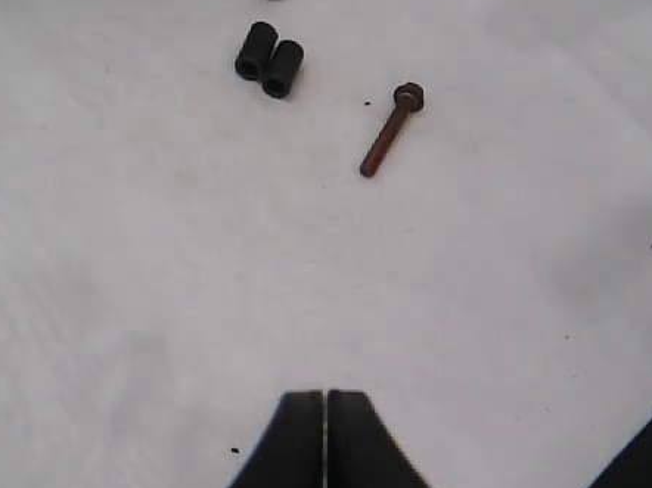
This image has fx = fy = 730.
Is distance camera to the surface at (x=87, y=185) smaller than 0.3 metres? no
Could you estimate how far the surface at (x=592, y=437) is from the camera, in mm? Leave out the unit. 393
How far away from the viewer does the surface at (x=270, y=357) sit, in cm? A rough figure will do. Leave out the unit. 36
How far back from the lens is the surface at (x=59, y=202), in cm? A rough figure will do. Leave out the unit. 37
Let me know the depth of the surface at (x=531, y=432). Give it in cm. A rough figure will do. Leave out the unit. 38
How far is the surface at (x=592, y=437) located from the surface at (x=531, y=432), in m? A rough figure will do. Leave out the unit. 0.04
